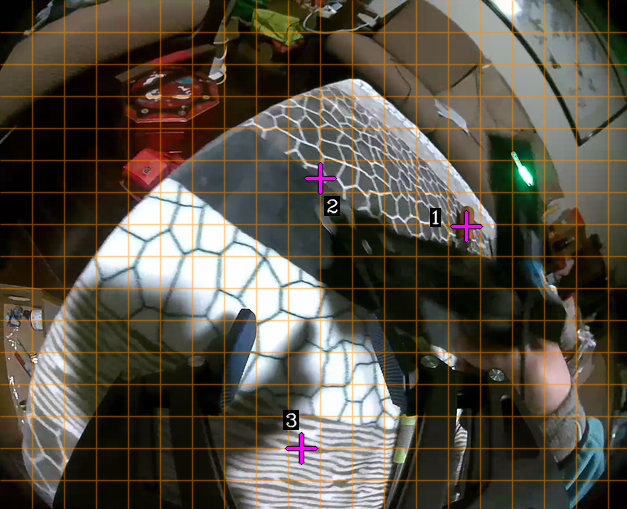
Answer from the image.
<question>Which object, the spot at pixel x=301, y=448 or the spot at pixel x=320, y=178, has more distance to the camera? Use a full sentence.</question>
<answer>As for the spot at pixel x=301, y=448 and the spot at pixel x=320, y=178, the farther away is the spot at pixel x=320, y=178.</answer>
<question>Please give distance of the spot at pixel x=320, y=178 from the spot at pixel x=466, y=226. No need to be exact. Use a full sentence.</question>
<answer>Between the spot at pixel x=320, y=178 and the spot at pixel x=466, y=226, the distance is 283 mm.</answer>
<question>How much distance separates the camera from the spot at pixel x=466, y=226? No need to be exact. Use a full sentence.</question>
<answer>The spot at pixel x=466, y=226 is at a depth of 349 mm.</answer>
